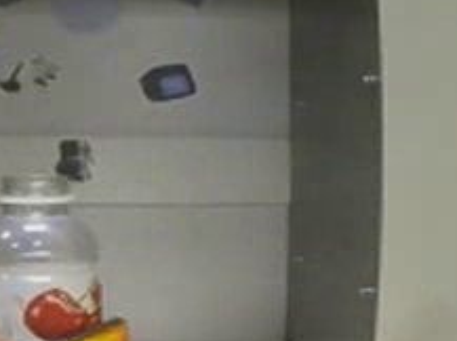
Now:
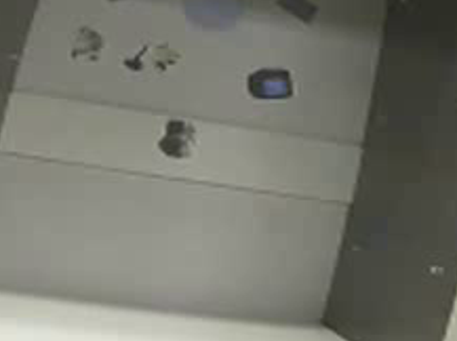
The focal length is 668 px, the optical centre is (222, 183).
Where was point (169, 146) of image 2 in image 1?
[68, 169]
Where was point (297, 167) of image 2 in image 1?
[217, 172]
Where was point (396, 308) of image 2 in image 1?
[343, 321]
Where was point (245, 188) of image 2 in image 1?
[161, 204]
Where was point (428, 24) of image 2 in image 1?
out of view
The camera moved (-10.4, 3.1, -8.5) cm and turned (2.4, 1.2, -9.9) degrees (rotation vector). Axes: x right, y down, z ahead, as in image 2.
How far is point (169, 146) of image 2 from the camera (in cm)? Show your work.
Same point in image 1: (68, 169)
Lens distortion: too large to triangulate
Depth ≈ 71.9 cm
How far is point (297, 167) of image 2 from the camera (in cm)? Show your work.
Same point in image 1: (217, 172)
Lens distortion: small
Without the rotation = (217, 172) rotated by (-2.4, -1.2, 9.9) degrees = (203, 198)
Disparity in x = 203 - 297 = -94 px
Pixels from centre = 203 - 222 = -19 px
Depth = (focal length * move right - pixels from centre * move ahead) / disparity = (668 * (-10.4) - (-19) * (-8.5)) / (-94) = (-6947.2 - 161.5) / (-94) = -7108.7 / (-94) = 75.6 cm
